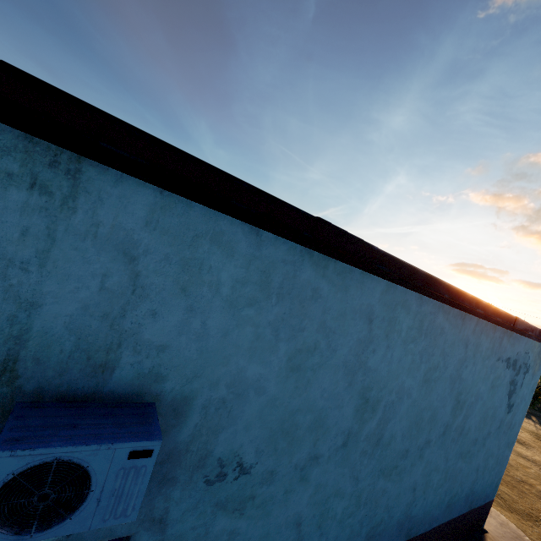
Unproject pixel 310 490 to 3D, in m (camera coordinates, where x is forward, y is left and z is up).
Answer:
(3.11, -0.46, -2.53)

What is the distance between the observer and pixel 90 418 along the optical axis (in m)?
1.63

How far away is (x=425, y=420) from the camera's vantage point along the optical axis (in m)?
4.16

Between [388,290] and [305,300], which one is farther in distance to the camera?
[388,290]

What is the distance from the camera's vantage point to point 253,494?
2684 mm

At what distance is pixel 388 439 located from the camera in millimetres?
3734

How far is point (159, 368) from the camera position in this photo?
1.98 m

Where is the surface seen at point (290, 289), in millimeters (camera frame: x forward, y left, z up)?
(2424, -178, -170)

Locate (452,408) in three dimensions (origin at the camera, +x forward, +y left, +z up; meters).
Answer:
(4.55, -3.06, -2.32)

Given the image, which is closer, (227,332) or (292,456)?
(227,332)

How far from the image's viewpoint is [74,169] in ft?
5.01

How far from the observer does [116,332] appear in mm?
1794

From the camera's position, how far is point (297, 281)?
245 centimetres

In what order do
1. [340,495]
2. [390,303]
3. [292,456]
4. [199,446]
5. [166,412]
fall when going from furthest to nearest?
[340,495] > [390,303] > [292,456] > [199,446] > [166,412]

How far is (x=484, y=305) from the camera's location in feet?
13.8

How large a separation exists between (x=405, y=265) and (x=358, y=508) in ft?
11.1

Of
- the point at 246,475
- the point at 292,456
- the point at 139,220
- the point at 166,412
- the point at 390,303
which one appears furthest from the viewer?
the point at 390,303

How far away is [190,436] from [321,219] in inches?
83.1

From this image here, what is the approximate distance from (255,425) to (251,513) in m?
1.01

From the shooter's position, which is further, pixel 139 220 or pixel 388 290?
pixel 388 290

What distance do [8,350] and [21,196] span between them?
0.87m

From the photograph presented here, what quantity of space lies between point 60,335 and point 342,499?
3823mm

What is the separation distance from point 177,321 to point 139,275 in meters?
0.43
